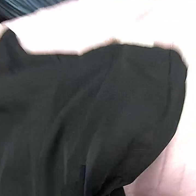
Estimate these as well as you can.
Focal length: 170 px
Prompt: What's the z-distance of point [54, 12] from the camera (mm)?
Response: 422 mm

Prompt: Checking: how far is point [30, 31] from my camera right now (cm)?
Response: 41.6 cm

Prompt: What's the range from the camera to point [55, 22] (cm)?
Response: 39.9 cm

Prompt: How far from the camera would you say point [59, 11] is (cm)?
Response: 41.7 cm

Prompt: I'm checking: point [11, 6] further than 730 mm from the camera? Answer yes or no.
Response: yes

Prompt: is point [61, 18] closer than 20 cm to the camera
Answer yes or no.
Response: no

